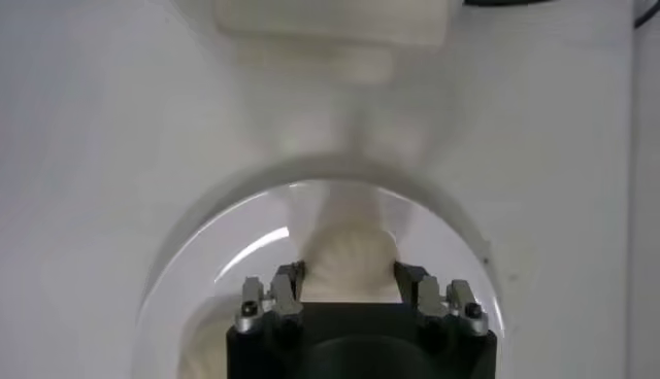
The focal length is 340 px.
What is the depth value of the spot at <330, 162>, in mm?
I'd estimate 308 millimetres.
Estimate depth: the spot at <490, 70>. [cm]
Estimated at 32.4 centimetres.
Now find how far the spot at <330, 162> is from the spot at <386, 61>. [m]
It's about 0.108 metres.
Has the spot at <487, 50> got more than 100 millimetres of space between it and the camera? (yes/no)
yes
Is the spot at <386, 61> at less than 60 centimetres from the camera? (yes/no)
yes
